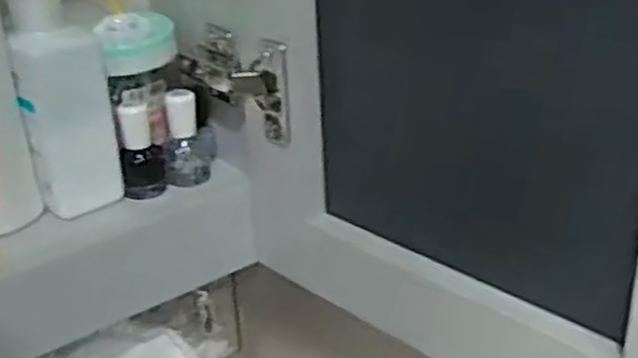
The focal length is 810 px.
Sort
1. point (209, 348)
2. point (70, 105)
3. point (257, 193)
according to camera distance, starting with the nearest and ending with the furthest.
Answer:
point (70, 105)
point (257, 193)
point (209, 348)

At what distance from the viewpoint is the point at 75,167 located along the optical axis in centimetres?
48.3

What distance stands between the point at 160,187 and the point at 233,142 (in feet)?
0.186

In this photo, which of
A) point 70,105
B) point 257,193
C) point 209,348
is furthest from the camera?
point 209,348

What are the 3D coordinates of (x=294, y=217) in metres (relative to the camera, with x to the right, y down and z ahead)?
(-0.015, 0.024, 0.512)

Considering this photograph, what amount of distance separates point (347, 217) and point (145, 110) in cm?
14.3

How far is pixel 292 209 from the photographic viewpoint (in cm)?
50.9

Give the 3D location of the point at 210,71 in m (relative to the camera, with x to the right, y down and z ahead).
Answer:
(-0.069, -0.068, 0.512)

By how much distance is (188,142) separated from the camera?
20.68 inches

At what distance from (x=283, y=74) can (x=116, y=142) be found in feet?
0.389

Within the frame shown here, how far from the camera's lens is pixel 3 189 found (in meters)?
0.468

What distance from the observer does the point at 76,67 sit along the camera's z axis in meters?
0.452

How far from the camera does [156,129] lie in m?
0.517

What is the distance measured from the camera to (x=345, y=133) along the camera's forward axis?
1.601 feet

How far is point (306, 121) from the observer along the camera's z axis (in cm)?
47.6

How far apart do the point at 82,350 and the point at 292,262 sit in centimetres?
14.9

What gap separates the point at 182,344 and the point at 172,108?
169 millimetres

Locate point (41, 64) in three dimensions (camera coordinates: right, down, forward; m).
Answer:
(-0.154, -0.064, 0.438)

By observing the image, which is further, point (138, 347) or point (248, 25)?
point (138, 347)

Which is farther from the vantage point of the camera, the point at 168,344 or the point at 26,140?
the point at 168,344

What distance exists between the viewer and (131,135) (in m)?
0.503

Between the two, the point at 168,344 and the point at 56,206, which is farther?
the point at 168,344

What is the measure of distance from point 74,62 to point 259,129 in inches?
4.66
